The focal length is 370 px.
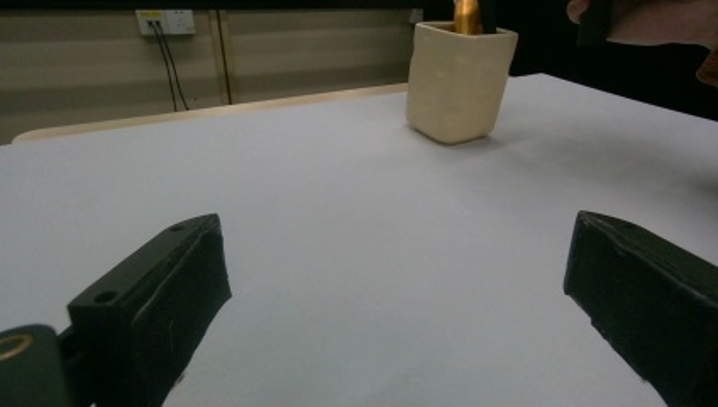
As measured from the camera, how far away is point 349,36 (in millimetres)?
1636

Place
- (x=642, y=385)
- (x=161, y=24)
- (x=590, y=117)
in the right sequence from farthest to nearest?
(x=161, y=24) → (x=590, y=117) → (x=642, y=385)

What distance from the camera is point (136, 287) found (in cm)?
6.1

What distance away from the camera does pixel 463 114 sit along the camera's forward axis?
36.6 centimetres

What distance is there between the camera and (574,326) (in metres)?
0.200

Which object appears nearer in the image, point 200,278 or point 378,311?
point 200,278

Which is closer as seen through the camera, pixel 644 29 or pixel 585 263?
pixel 585 263

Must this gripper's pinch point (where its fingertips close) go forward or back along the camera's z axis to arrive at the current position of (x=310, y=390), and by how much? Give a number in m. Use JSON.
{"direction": "forward", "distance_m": 0.050}

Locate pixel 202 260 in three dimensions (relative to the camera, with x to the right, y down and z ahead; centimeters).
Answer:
(-3.4, 1.2, 8.0)

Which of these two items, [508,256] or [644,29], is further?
[644,29]

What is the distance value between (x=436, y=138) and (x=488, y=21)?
4.98 inches

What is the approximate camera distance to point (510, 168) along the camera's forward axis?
0.354m

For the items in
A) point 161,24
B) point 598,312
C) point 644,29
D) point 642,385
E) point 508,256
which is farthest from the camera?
point 161,24

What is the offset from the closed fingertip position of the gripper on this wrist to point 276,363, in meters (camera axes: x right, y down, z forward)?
(-0.049, 0.068, 0.059)

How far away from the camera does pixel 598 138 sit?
43.2 cm

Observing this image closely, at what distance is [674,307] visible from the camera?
0.065 metres

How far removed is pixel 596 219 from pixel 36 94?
1529mm

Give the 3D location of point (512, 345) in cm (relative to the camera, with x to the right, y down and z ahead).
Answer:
(7.9, 7.3, 18.9)

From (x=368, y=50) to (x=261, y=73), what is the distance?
529mm

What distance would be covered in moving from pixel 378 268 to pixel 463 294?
53 millimetres

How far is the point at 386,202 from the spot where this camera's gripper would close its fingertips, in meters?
0.181

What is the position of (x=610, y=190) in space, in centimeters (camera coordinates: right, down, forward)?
(22.6, -1.2, 32.8)

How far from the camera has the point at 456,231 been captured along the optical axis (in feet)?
0.873

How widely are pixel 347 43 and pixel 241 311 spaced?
5.401ft

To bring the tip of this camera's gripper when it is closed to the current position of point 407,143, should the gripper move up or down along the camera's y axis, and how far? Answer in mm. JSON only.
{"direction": "up", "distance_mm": 71}

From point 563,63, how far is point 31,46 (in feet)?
4.996

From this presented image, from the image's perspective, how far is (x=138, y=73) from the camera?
1.252 m
